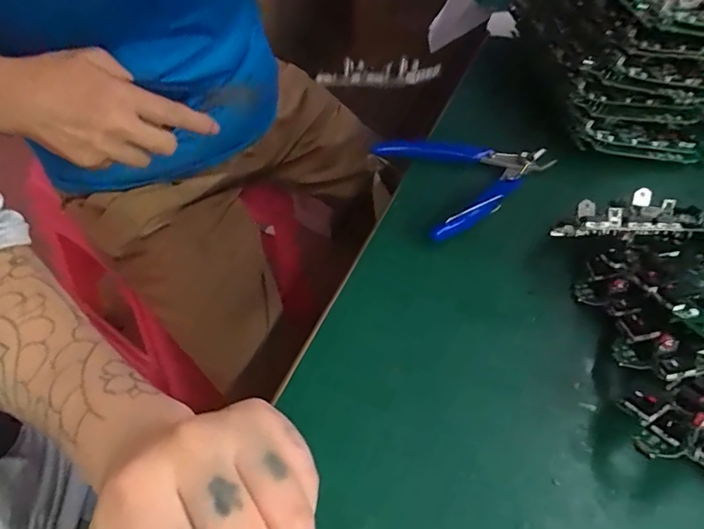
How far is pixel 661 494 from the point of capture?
0.23 meters

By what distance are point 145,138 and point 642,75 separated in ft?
1.24

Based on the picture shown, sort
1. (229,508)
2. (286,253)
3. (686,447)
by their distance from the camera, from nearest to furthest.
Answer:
(229,508)
(686,447)
(286,253)

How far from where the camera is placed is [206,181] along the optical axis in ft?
1.91

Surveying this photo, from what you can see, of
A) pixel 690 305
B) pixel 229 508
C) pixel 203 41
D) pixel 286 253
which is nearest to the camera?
pixel 229 508

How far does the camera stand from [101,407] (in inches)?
9.65

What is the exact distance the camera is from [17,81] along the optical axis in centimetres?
37.7

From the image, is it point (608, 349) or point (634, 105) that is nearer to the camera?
point (608, 349)

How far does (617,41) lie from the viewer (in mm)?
360

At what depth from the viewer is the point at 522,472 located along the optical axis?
22.9 centimetres

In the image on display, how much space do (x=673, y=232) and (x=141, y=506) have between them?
0.971 ft

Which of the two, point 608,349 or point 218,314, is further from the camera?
point 218,314

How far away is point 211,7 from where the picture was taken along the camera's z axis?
1.517 ft

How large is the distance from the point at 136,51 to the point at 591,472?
45.2 centimetres

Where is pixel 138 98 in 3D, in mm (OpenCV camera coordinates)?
(-170, -132, 400)

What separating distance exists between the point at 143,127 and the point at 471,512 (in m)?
0.36

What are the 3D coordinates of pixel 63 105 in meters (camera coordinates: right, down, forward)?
(-0.221, -0.121, 0.384)

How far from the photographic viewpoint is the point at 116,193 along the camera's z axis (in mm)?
574

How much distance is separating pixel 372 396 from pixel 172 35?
37.5 cm

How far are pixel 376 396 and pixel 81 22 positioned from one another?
1.181 ft

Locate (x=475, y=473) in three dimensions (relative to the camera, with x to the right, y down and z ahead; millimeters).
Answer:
(56, 95, 229)

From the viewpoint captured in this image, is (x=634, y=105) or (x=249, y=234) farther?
(x=249, y=234)

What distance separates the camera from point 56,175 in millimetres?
586
